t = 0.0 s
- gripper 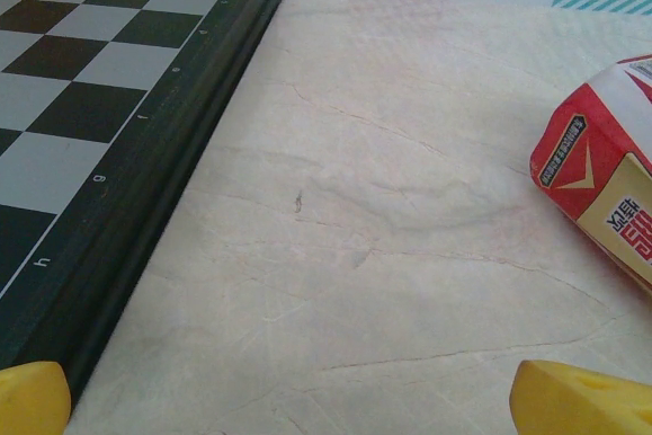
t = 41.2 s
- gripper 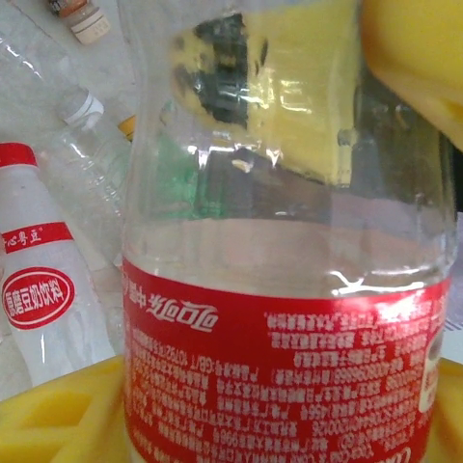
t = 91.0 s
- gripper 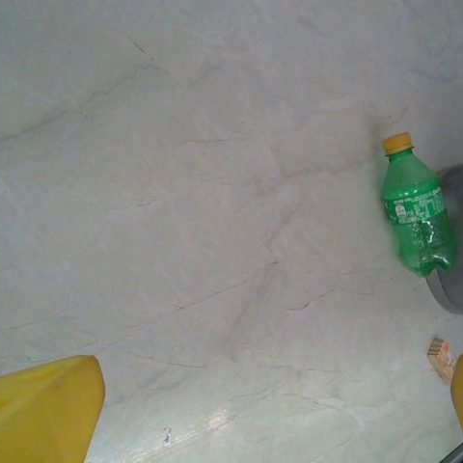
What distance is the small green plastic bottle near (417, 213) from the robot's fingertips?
0.35 m

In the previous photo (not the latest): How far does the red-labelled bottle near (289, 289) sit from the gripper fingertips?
0.05 m

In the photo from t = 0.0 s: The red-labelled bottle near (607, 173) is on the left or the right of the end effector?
Right

